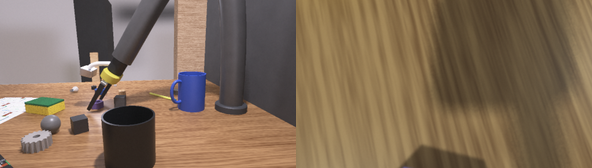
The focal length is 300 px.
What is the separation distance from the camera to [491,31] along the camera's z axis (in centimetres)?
12.0

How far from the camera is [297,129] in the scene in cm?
10.0

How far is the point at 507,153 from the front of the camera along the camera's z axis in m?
0.106

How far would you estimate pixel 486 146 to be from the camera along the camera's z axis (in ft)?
0.348

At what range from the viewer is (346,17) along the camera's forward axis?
11.5 centimetres

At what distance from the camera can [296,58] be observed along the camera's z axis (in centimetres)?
10.8

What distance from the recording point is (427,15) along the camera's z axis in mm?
119

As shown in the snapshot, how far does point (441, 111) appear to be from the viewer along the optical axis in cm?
10.8
